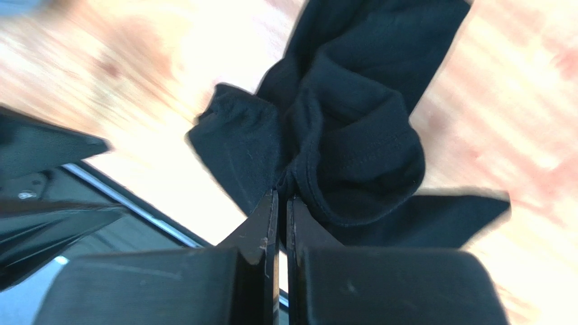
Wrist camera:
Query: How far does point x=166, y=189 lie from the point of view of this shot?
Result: 33.7 cm
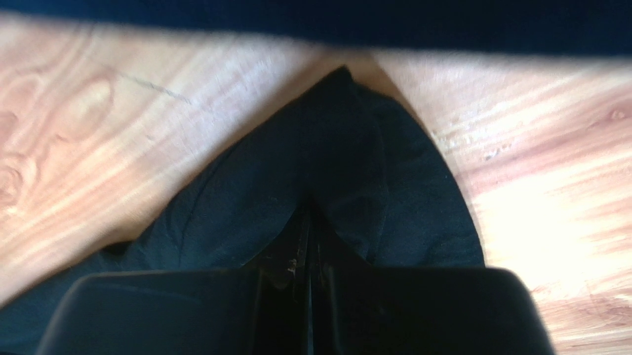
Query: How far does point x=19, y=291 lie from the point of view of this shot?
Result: 24.3 cm
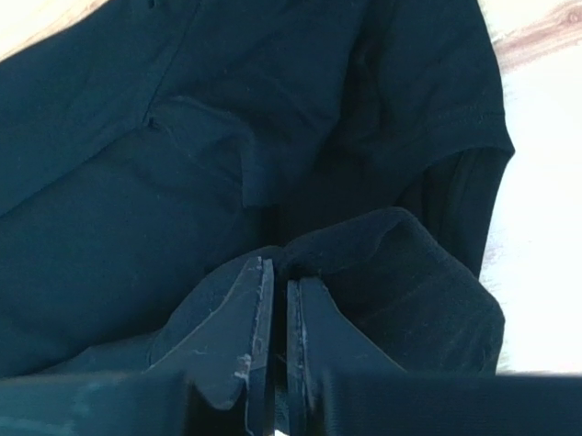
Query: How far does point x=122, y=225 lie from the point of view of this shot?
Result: 39.2 cm
